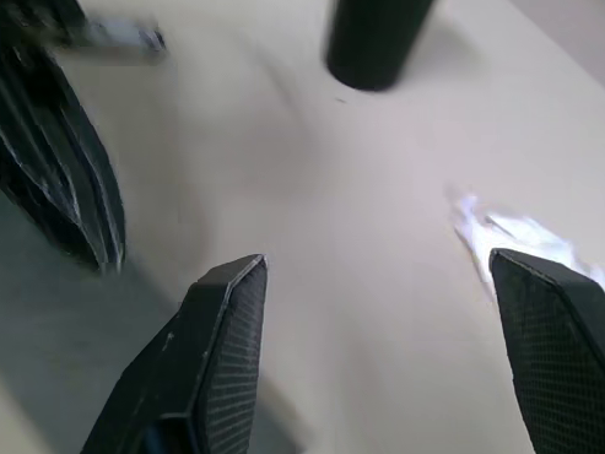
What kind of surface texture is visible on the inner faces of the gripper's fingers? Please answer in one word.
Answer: Ridged
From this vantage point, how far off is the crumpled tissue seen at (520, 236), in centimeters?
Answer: The crumpled tissue seen at (520, 236) sits 26.9 cm from the camera.
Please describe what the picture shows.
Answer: The picture shows two black gripper fingers above a pale tabletop, with a crumpled white item on the right, a dark cylindrical object at the top and a dark, shiny object at the left.
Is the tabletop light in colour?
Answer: Yes, it is pale.
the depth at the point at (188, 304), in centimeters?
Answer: Measured from the camera, the point at (188, 304) is 7.5 cm away.
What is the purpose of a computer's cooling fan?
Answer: A cooling fan moves air through the computer to carry heat away from its components.
